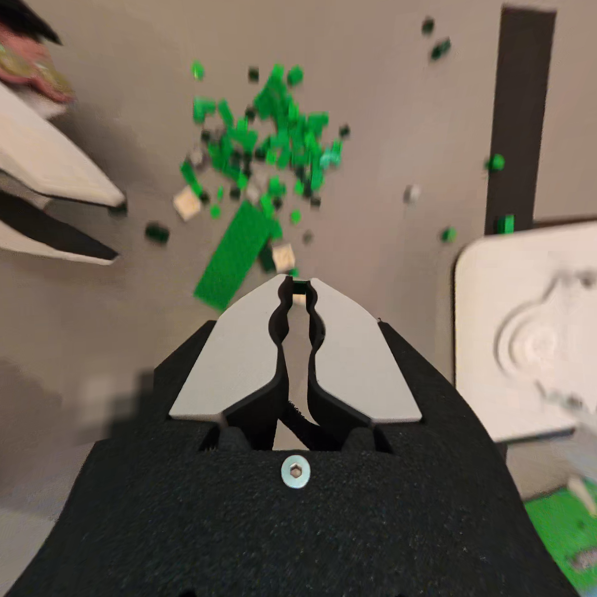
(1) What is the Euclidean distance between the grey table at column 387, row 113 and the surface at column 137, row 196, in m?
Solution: Straight line: 0.222 metres.
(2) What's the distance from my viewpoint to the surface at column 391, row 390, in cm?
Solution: 7.0 centimetres.
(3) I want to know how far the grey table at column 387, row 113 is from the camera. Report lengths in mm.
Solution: About 212 millimetres.
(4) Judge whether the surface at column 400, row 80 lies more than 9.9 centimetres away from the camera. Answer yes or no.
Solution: yes
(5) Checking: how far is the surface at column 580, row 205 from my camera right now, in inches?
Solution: Estimated at 9.5 inches.
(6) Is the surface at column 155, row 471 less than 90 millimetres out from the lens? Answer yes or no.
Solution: yes
